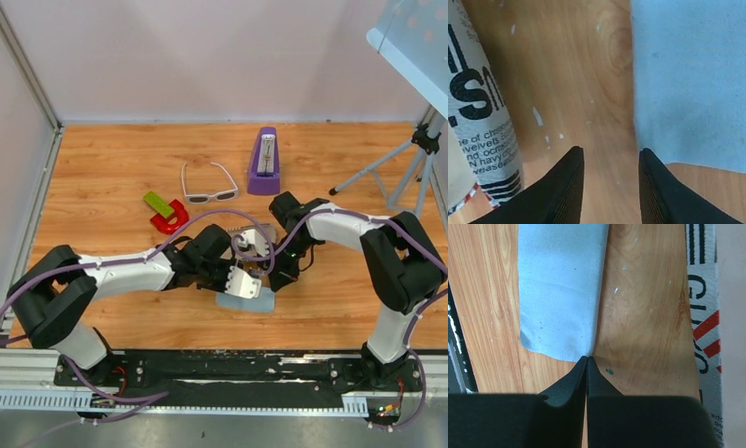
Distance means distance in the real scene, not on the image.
[request] Calculate the distance from pixel (709, 87) to pixel (714, 148).
[reply] about 24mm
[request] what depth is pixel (709, 87) at
[reply] about 137mm
[request] Please estimate how far pixel (552, 186) lies from pixel (704, 142).
[reply] about 68mm
[request] Compare pixel (714, 148) with pixel (507, 217): which one is closer to the camera?
[reply] pixel (507, 217)
